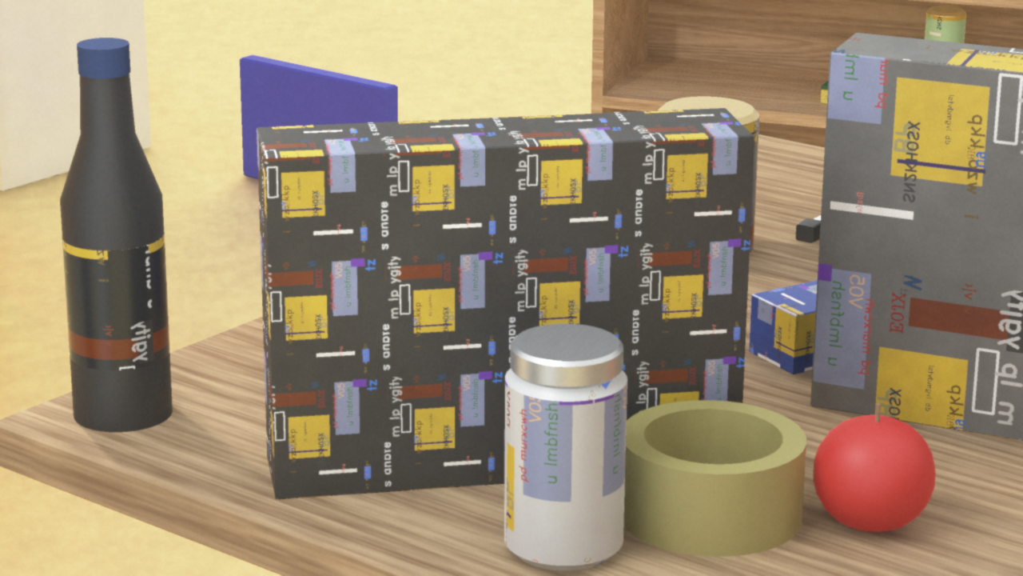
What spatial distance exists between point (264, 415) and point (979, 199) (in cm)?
44.7

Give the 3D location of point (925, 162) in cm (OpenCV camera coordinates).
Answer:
(24.2, -7.4, 133.3)

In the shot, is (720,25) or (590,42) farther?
(590,42)

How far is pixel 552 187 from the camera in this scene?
48.99 inches

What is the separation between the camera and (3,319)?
3.93 meters

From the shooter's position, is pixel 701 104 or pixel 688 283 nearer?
pixel 688 283

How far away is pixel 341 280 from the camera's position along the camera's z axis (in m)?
1.24

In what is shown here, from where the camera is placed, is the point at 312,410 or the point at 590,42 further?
the point at 590,42

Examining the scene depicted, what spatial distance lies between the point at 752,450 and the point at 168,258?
120.73 inches

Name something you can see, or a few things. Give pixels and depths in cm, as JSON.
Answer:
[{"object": "plug", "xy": [809, 230], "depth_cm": 170.6}, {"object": "jar", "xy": [565, 446], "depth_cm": 116.7}]

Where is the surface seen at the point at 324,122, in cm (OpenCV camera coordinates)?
(-37.5, -33.0, 455.2)

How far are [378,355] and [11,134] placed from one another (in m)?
3.49

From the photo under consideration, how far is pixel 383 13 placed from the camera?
20.235ft

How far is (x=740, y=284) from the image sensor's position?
4.212 ft

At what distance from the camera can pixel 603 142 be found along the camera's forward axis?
1.24 meters

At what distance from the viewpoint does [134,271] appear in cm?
133.6

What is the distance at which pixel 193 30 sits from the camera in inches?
234.63

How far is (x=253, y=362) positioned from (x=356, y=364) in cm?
23.0
